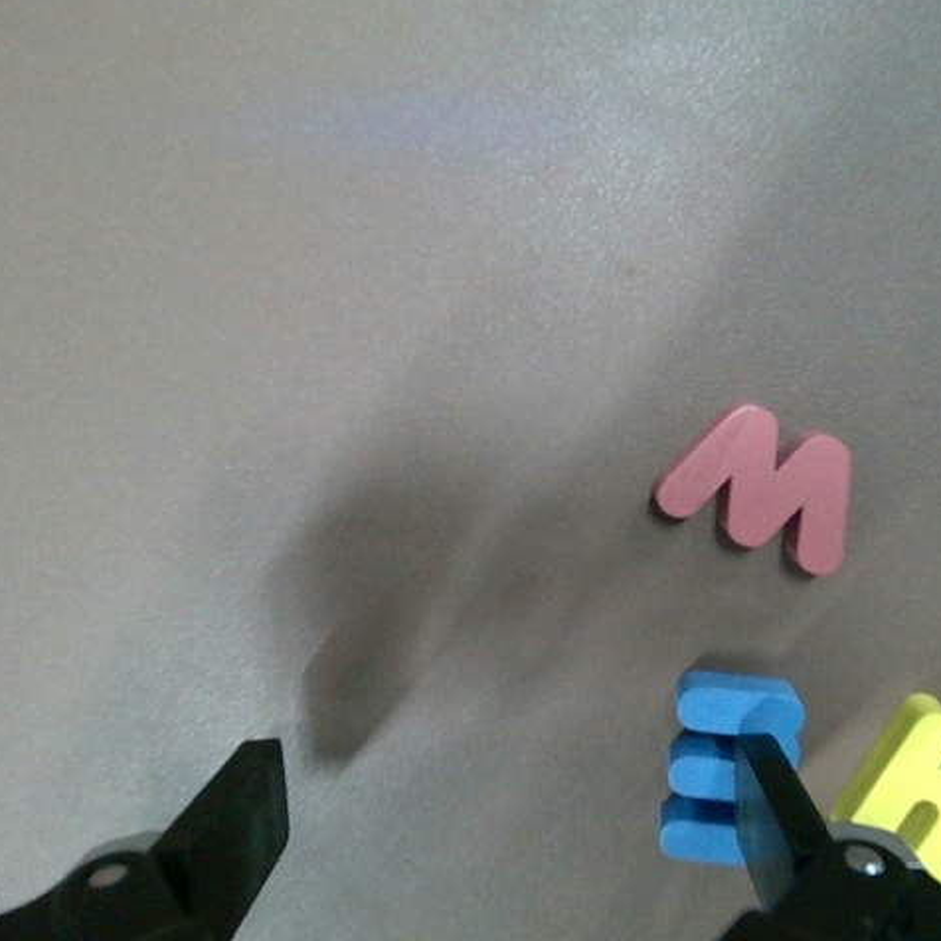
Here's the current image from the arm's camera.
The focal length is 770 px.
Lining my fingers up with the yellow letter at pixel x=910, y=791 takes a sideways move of 7.7 centimetres to the right.
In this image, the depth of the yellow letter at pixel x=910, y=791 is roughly 14.5 centimetres.
